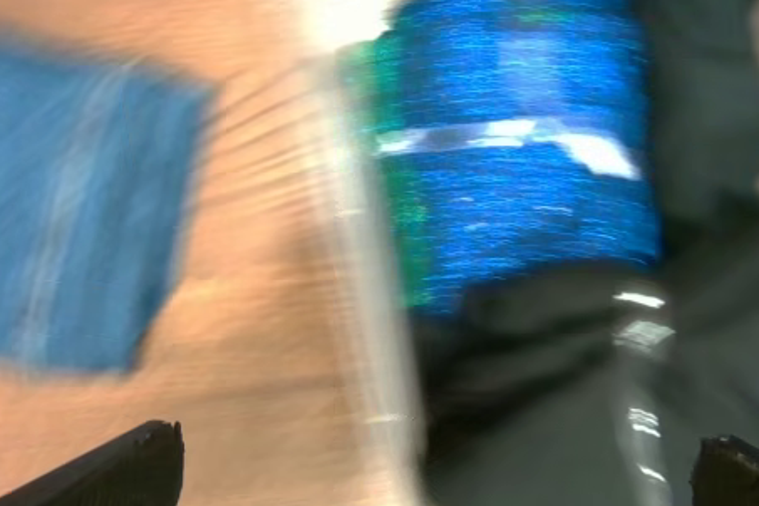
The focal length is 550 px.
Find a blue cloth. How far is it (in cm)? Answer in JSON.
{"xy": [51, 139], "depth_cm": 29.7}
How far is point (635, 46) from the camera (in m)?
0.276
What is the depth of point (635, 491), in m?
0.279
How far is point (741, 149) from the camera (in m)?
0.268
